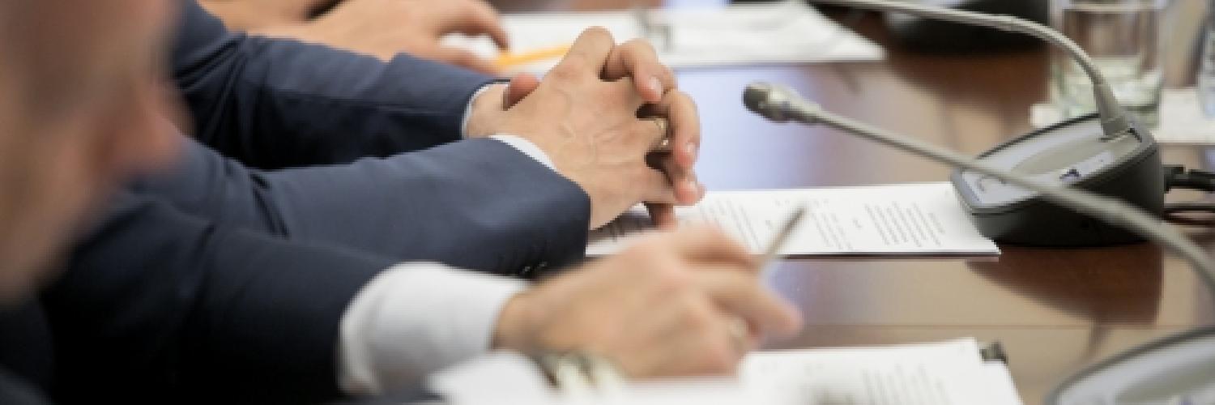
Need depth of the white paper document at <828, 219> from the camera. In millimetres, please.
I'd say 1477 mm.
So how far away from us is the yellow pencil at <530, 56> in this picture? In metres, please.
The yellow pencil at <530, 56> sits about 2.032 m away.
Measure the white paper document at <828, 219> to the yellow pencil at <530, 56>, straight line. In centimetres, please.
That's roughly 60.4 cm.
